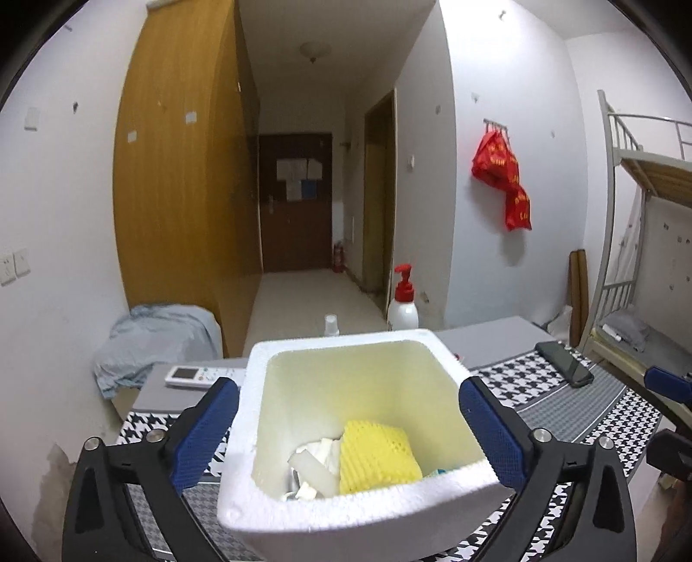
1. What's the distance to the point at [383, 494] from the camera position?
10 cm, roughly.
